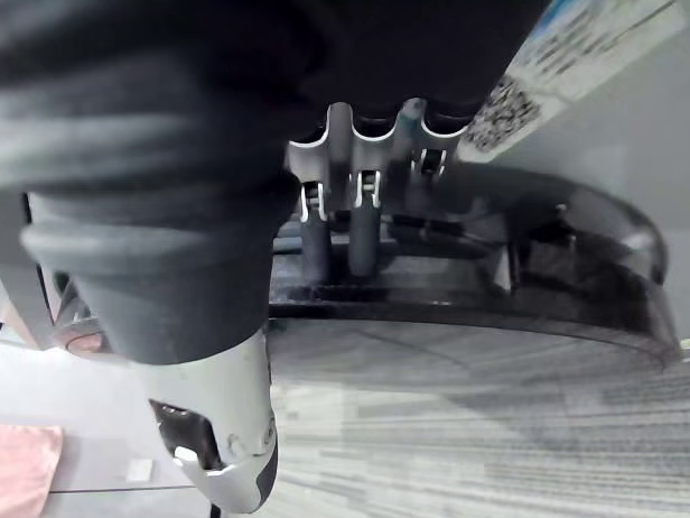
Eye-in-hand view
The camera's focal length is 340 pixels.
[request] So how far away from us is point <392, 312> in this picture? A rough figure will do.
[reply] Roughly 117 mm
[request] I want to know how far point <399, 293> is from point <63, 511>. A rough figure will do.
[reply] Roughly 1695 mm
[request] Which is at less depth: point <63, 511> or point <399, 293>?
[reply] Point <399, 293>
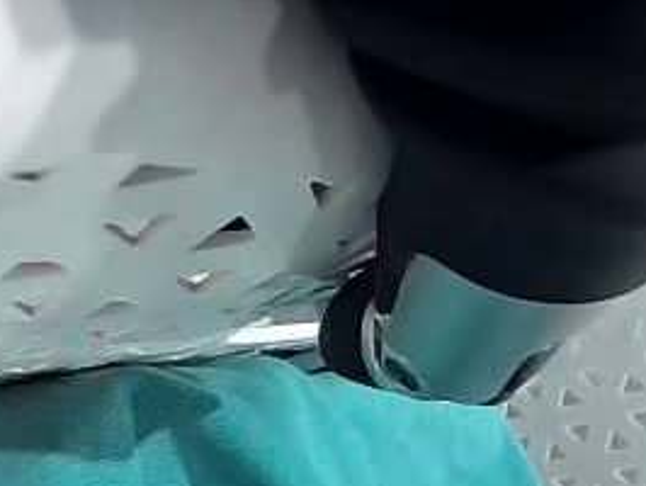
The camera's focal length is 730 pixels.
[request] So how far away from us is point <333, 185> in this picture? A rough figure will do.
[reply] Roughly 73 mm
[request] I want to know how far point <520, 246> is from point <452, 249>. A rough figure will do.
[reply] Roughly 6 mm
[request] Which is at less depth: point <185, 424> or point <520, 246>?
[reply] Point <520, 246>
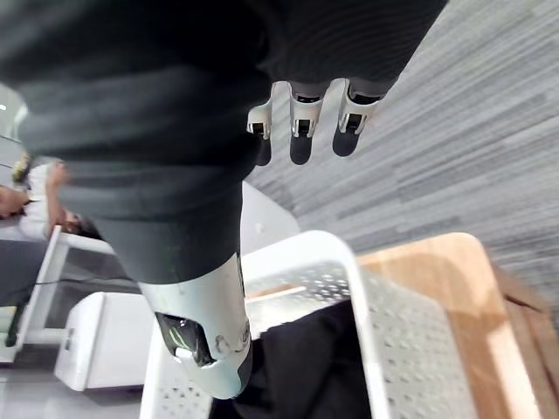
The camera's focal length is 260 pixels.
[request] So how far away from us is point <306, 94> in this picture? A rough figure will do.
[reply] Roughly 120 mm
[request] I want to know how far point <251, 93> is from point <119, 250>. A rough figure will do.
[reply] Roughly 49 mm
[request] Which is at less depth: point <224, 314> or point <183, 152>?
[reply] Point <183, 152>
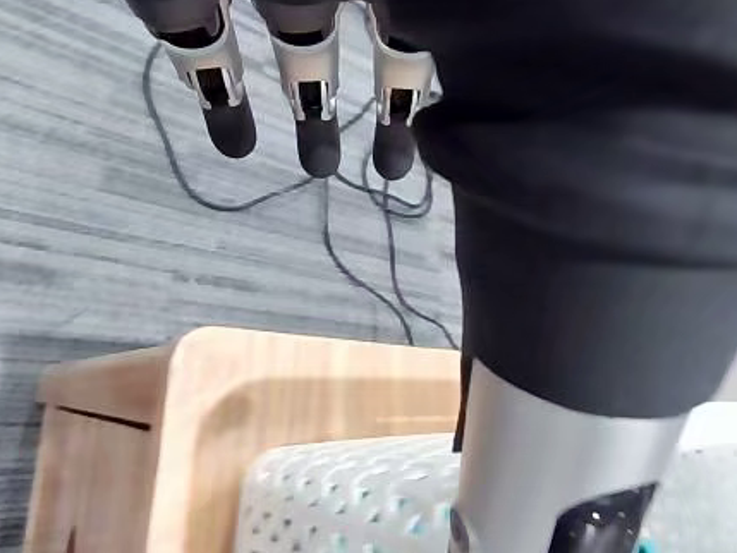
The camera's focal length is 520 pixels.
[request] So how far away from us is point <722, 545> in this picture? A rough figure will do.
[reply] Roughly 243 mm
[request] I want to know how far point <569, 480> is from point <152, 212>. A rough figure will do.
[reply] Roughly 622 mm
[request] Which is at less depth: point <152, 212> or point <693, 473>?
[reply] Point <693, 473>
